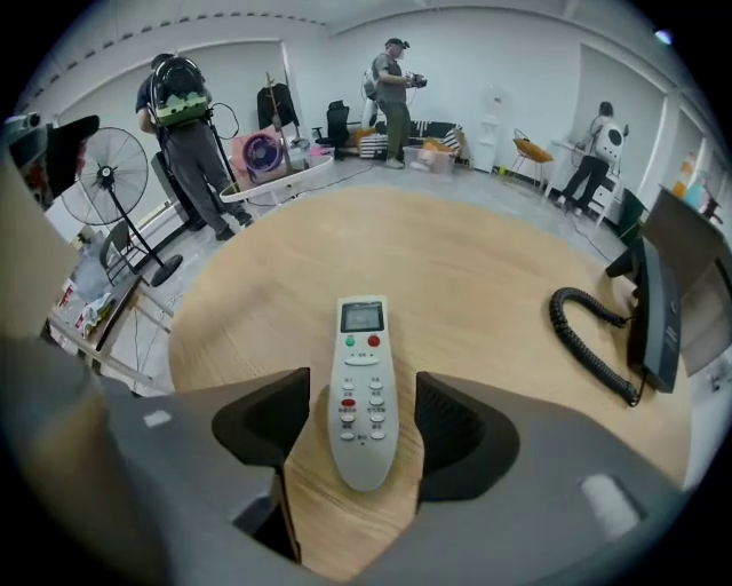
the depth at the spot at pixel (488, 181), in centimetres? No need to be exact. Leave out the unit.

168

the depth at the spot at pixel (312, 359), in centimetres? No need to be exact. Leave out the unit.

12

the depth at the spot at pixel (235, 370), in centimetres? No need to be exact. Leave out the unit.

12

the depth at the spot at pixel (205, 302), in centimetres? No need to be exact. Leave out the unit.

17

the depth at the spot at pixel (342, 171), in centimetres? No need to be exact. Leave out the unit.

217

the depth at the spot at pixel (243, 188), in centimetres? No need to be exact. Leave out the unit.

64

